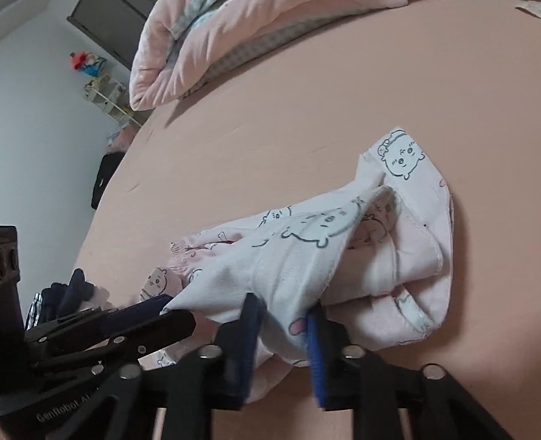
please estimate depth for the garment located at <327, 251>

4.4 in

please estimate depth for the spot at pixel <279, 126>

13.8 in

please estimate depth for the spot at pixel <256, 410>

6.5 in

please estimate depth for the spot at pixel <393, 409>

2.0 in

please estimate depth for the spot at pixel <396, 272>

4.7 in

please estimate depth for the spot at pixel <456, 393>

2.1 in

